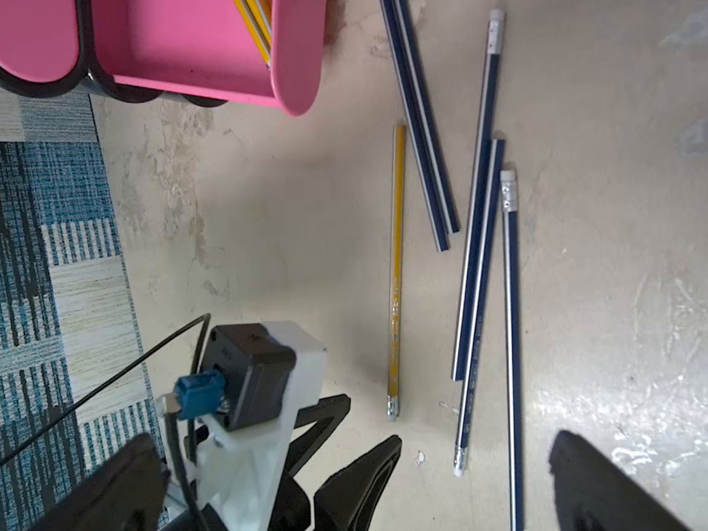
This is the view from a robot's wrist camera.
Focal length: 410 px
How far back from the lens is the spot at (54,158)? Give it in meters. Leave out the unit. 0.735
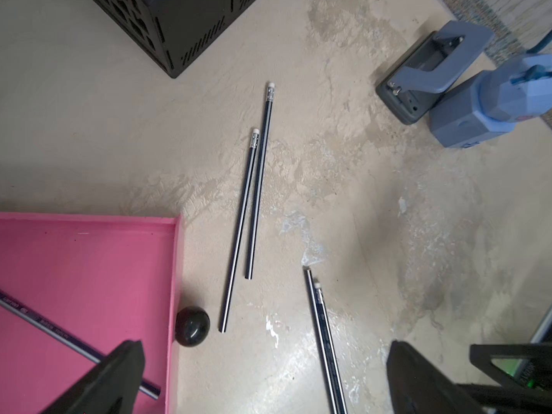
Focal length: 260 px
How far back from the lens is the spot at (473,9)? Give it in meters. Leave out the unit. 0.343
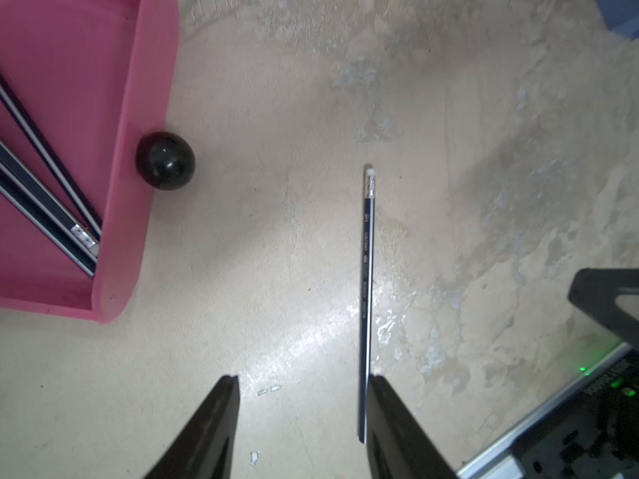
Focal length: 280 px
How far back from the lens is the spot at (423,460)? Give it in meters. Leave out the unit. 0.063
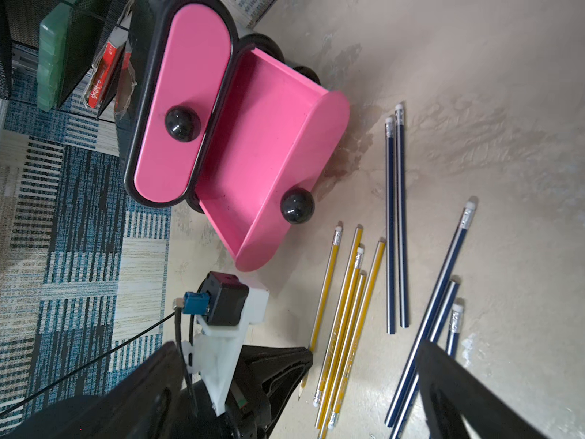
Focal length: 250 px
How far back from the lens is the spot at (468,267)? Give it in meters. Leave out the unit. 0.187
